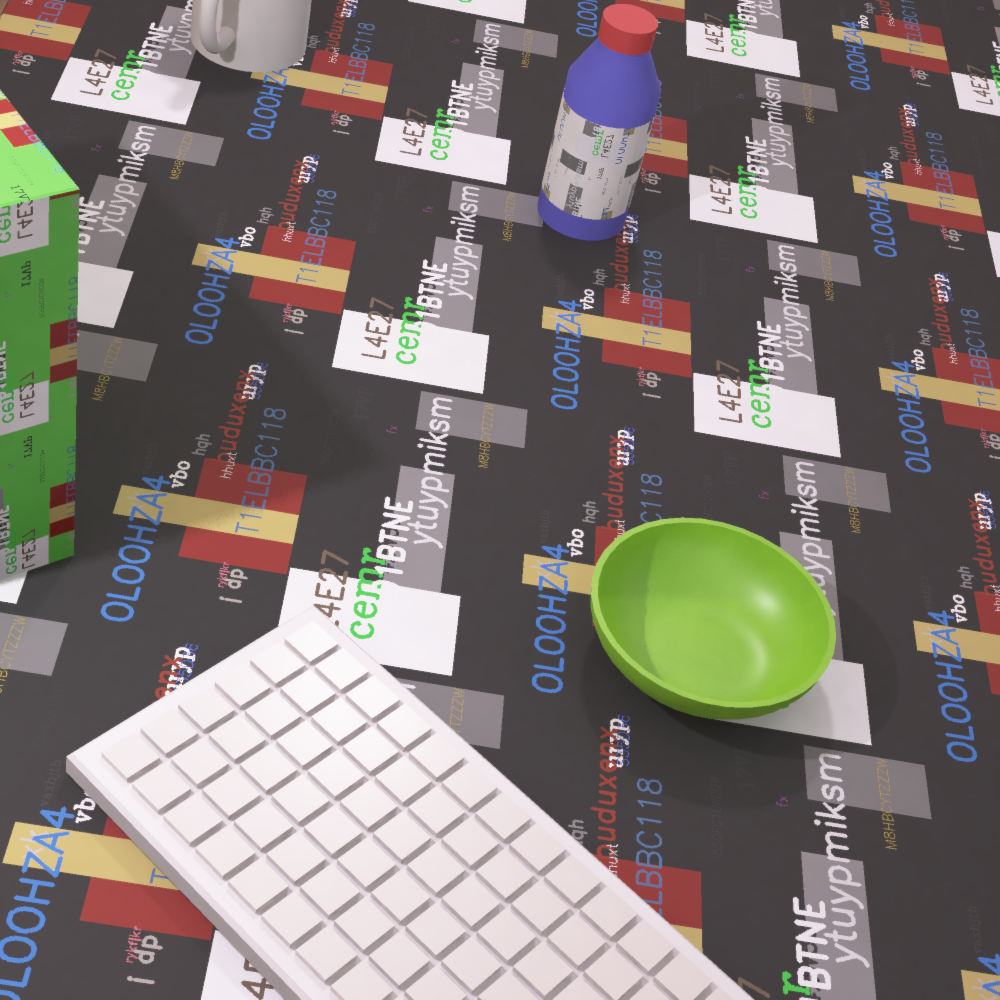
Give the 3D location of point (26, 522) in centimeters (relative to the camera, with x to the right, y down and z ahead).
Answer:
(-20.0, 1.0, 75.5)

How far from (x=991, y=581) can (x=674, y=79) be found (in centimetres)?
44.5

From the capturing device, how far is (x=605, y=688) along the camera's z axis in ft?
2.585

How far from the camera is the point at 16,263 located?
65.8 centimetres

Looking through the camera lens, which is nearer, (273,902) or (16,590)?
(273,902)

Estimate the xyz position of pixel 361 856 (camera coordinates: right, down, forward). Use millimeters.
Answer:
(-53, 136, 684)

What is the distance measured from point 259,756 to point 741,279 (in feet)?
1.489

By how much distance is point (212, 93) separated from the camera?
1062 millimetres

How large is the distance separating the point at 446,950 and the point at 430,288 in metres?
0.414

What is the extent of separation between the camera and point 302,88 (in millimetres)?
1083

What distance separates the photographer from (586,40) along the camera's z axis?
46.61 inches

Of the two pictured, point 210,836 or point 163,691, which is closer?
point 210,836

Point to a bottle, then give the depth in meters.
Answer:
[602,128], 0.972 meters

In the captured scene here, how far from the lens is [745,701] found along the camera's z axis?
31.04 inches

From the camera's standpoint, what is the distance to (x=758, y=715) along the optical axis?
0.762 metres

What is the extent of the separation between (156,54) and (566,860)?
1.994 ft

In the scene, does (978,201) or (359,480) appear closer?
(359,480)

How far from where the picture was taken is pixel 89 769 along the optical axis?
2.276 ft
